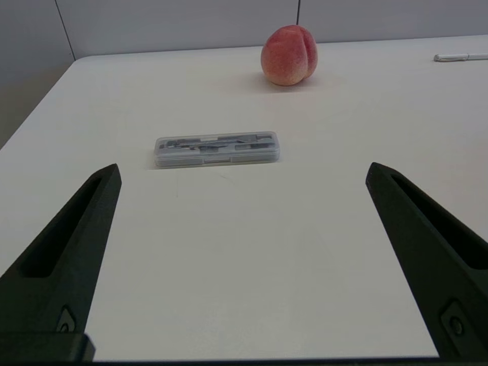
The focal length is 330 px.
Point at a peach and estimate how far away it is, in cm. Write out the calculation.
Position in the image: (290, 51)
Edge pixels: (261, 55), (316, 55)
Size in pixels = 316 - 261 = 55 px
Physical size ≈ 7.3 cm
Distance from the camera = focal length × physical size / size in pixels = 330 × 7.3 / 55 = 43.8 cm
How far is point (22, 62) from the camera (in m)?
0.595
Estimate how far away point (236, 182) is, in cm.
31.0
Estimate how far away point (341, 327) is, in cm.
20.1
